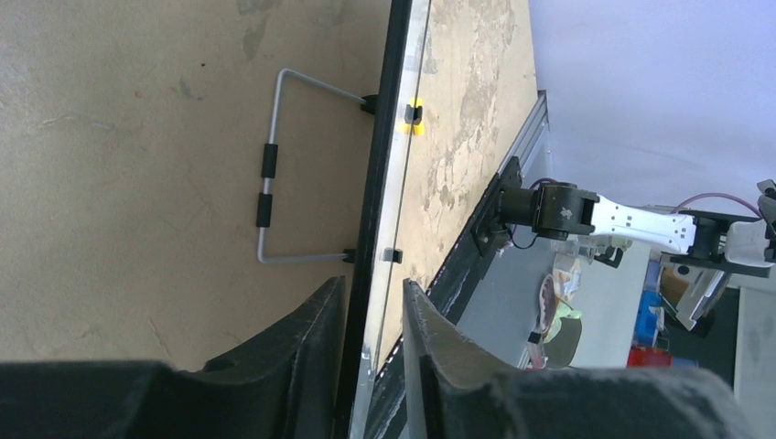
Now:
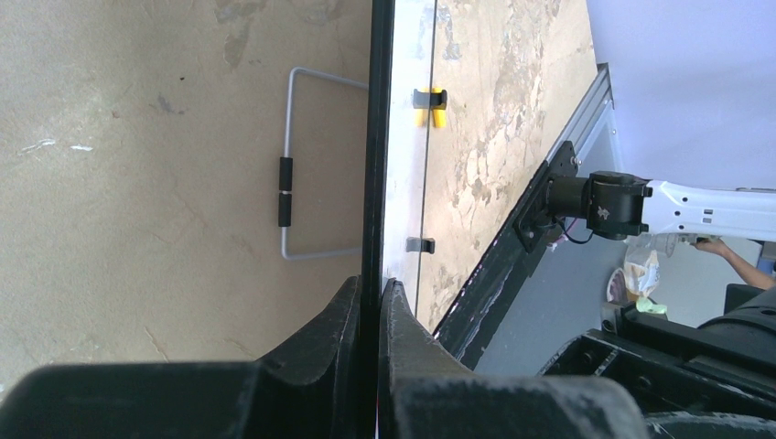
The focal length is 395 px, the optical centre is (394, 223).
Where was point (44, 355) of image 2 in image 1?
[45, 346]
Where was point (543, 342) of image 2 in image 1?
[489, 341]
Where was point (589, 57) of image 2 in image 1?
[532, 83]
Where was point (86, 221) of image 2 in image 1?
[100, 203]
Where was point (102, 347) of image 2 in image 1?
[105, 339]
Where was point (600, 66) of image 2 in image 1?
[540, 92]
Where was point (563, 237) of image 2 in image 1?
[508, 243]
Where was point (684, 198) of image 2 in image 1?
[616, 207]
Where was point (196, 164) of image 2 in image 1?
[209, 151]
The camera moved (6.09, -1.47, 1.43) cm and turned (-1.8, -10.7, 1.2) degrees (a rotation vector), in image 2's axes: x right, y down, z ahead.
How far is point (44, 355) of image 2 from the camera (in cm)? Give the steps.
Same point in image 1: (45, 346)
Lens distortion: small
With the camera's turn undone = (45, 346) rotated by (1.8, 10.7, -1.2) degrees = (163, 323)
Parallax in x = 163 - 44 = 119 px
Pixels from centre = 163 - 394 = -231 px
Depth = (focal length * move right - pixels from centre * move ahead) / parallax = (395 * 6.09 - (-231) * 1.43) / 119 = (2405.55 - (-330.33)) / 119 = 2735.88 / 119 = 23.0 cm
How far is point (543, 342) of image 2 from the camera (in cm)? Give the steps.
Same point in image 1: (489, 341)
Lens distortion: small
With the camera's turn undone = (489, 341) rotated by (1.8, 10.7, -1.2) degrees = (573, 332)
Parallax in x = 573 - 543 = 30 px
Pixels from centre = 573 - 394 = 179 px
Depth = (focal length * move right - pixels from centre * move ahead) / parallax = (395 * 6.09 - 179 * 1.43) / 30 = (2405.55 - 255.97) / 30 = 2149.58 / 30 = 71.7 cm
